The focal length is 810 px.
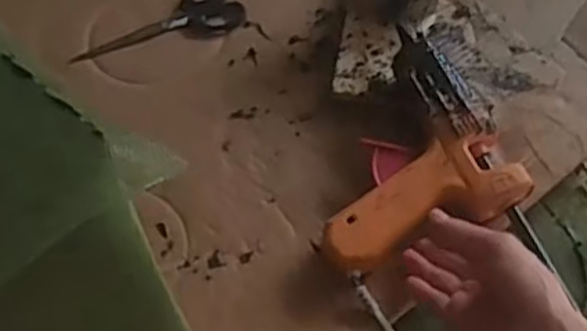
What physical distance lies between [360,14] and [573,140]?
219 millimetres

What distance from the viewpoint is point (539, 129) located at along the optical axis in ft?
2.15

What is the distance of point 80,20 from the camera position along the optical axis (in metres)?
0.77

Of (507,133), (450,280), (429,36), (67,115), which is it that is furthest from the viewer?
(429,36)

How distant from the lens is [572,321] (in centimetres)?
45.1

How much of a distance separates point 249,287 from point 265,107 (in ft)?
0.54

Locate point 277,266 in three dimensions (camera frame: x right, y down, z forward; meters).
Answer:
(-0.010, 0.075, 0.621)

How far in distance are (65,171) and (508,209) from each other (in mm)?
341

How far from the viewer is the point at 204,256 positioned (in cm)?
63.0

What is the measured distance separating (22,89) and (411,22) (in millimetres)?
384

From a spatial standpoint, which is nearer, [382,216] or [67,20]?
[382,216]

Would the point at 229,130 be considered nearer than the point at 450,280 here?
No

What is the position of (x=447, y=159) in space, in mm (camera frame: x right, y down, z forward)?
(118, -4, 613)

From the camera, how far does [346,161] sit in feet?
2.18

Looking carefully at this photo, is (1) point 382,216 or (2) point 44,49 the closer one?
(1) point 382,216

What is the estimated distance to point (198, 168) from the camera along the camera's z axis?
0.67 metres

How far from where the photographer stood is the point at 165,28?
2.476ft

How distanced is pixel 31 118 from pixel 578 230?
424 millimetres

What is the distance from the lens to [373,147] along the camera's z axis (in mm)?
641

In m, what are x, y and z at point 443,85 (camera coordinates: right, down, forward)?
(0.120, -0.064, 0.637)

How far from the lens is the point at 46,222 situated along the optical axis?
1.199ft

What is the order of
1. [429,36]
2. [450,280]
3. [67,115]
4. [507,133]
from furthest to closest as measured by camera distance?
[429,36]
[507,133]
[450,280]
[67,115]

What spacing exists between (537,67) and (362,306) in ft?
0.90
